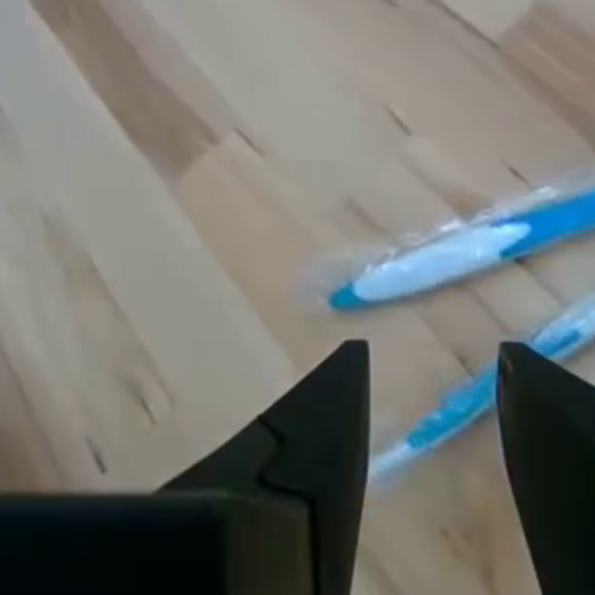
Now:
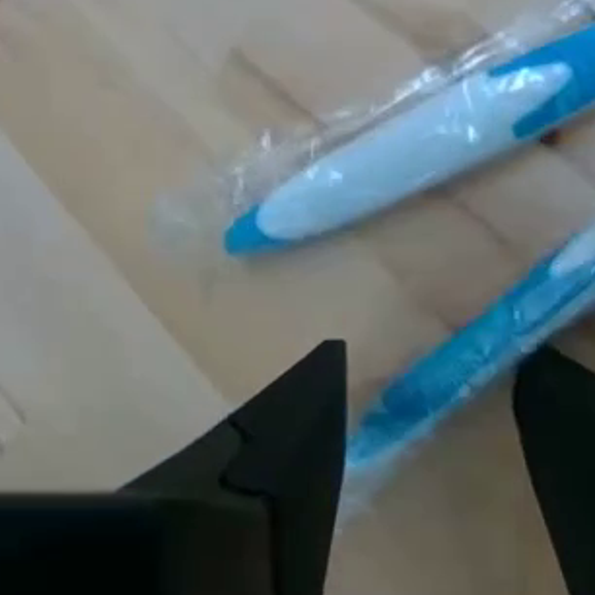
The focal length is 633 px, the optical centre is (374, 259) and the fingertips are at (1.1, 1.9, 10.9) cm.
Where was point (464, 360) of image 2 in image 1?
[476, 393]
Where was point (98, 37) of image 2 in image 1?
[266, 181]
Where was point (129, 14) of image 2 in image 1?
[287, 171]
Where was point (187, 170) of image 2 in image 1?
[308, 258]
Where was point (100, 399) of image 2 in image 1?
[233, 392]
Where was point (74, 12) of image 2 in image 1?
[253, 166]
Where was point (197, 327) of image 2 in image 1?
[307, 349]
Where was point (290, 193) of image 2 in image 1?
[375, 274]
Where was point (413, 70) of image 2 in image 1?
[449, 218]
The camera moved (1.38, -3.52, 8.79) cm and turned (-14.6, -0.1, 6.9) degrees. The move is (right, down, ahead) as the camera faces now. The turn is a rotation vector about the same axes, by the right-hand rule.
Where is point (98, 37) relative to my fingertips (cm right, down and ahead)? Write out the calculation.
Match in image 1: (266, 181)
Lens distortion: small
Corrected for the turn = (266, 181) rotated by (14.6, 0.1, -6.9) degrees = (241, 23)
Disparity in x = 241 - 98 = 143 px
Pixels from centre = 241 - 374 = -133 px
Depth = (focal length * move right - pixels from centre * move ahead) / disparity = (633 * 1.38 - (-133) * 8.79) / 143 = (873.54 - (-1169.07)) / 143 = 2042.61 / 143 = 14.3 cm
Right of the camera = (x - centre x) * depth / focal length = (98 - 374) * 14.3 / 633 = -6.2 cm
Down from the camera = (y - centre y) * depth / focal length = (37 - 259) * 14.3 / 633 = -5.0 cm
From the fingertips = (right, down, depth) - fingertips = (-6.2, -5.0, 14.3) - (1.1, 1.9, 10.9) = (-7.3, -6.9, 3.4) cm
Between the fingers? no
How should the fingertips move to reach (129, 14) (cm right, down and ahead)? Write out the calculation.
Match in image 1: (287, 171)
Lens distortion: small
Corrected for the turn = (287, 171) rotated by (14.6, 0.1, -6.9) degrees = (261, 9)
Disparity in x = 261 - 129 = 132 px
Pixels from centre = 261 - 374 = -113 px
Depth = (focal length * move right - pixels from centre * move ahead) / disparity = (633 * 1.38 - (-113) * 8.79) / 132 = (873.54 - (-993.27)) / 132 = 1866.81 / 132 = 14.1 cm
Right of the camera = (x - centre x) * depth / focal length = (129 - 374) * 14.1 / 633 = -5.5 cm
Down from the camera = (y - centre y) * depth / focal length = (14 - 259) * 14.1 / 633 = -5.5 cm
From the fingertips = (right, down, depth) - fingertips = (-5.5, -5.5, 14.1) - (1.1, 1.9, 10.9) = (-6.6, -7.4, 3.2) cm
Between the fingers? no
